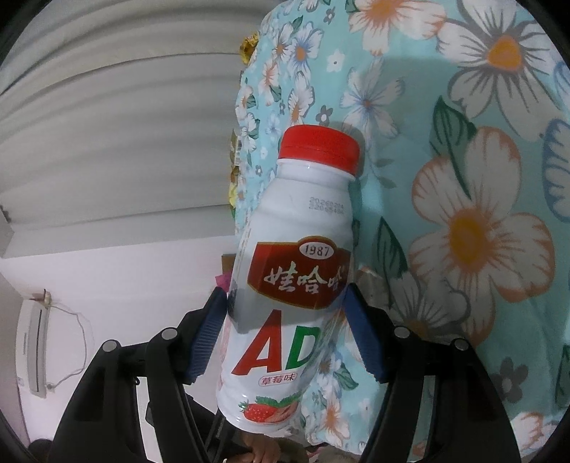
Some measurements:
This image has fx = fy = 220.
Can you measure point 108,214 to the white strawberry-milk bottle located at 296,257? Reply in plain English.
Between point 108,214 and the white strawberry-milk bottle located at 296,257, the distance is 1456mm.
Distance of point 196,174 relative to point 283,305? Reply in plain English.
Measured in 3D, the distance from point 283,305 to point 196,174 is 1229mm.
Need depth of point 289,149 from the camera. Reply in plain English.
The depth at point 289,149 is 97mm.
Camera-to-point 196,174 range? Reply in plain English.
The range from the camera to point 196,174 is 1155mm.
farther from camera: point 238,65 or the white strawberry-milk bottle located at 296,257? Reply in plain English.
In terms of distance to the camera, between point 238,65 and the white strawberry-milk bottle located at 296,257 the larger belongs to point 238,65.
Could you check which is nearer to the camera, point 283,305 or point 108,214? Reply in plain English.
Of point 283,305 and point 108,214, the lower depth value goes to point 283,305.
